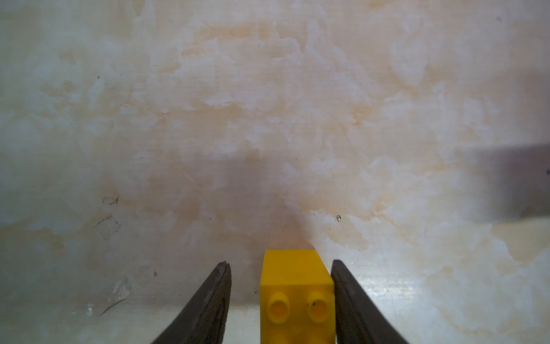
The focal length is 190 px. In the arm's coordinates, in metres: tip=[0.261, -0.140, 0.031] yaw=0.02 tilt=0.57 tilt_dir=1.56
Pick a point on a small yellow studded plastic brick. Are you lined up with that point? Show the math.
Small yellow studded plastic brick: pixel (296, 277)
Spot straight below the gripper: (277, 273)
Gap right in the picture ≈ 0.008 m
Gap up in the picture ≈ 0.005 m (measured parallel to the ground, though from here the point appears below the landing spot)
Picture right, in the arm's axes = (cos(yaw), sin(yaw)) = (cos(0.02), sin(0.02)) = (1.000, 0.020)
Picture up, in the arm's axes = (-sin(yaw), cos(yaw)) = (-0.020, 1.000)
Move = gap right · picture right + gap up · picture up = 0.008 · (1.000, 0.020) + 0.005 · (-0.020, 1.000) = (0.008, 0.005) m
Goal = tip + move = (0.261, -0.140) + (0.008, 0.005) = (0.269, -0.135) m
Length of the move = √(0.008² + 0.005²) = 0.009 m
Lined up (within 0.02 m)? 0.009 < 0.02, so yes
